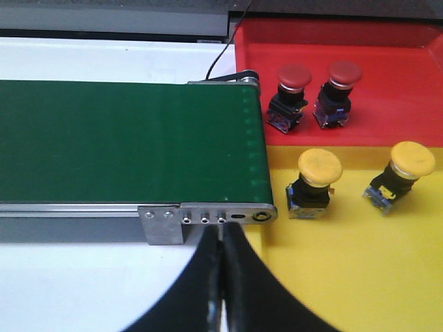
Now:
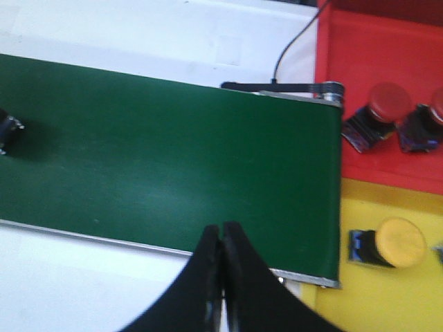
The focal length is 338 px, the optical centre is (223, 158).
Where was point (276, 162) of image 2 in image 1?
[206, 126]
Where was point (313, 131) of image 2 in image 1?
[235, 102]
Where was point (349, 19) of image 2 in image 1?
[262, 48]
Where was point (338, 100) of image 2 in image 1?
[254, 81]
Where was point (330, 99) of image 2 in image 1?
[247, 80]
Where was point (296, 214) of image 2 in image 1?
[228, 159]
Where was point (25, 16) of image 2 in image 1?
out of view
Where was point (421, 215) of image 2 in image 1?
[347, 173]
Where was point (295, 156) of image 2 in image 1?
[222, 120]
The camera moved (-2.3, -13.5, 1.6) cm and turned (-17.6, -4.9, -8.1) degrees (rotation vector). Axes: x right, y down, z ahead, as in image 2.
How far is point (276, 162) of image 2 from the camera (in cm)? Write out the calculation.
In image 1: (206, 126)
Lens distortion: small
Corrected for the turn = (206, 126) rotated by (17.6, 4.9, 8.1) degrees = (248, 15)
Disparity in y = 15 - 162 = -147 px
Pixels from centre = 15 - 158 = -143 px
Depth = (focal length * move down - pixels from centre * move ahead) / disparity = (338 * (-13.5) - (-143) * 1.6) / (-147) = (-4563 - (-228.8)) / (-147) = -4334.2 / (-147) = 29.5 cm
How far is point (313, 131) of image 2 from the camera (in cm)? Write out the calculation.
In image 1: (235, 102)
Lens distortion: small
Corrected for the turn = (235, 102) rotated by (17.6, 4.9, 8.1) degrees = (284, -10)
Disparity in y = -10 - 131 = -141 px
Pixels from centre = -10 - 158 = -168 px
Depth = (focal length * move down - pixels from centre * move ahead) / disparity = (338 * (-13.5) - (-168) * 1.6) / (-141) = (-4563 - (-268.8)) / (-141) = -4294.2 / (-141) = 30.5 cm
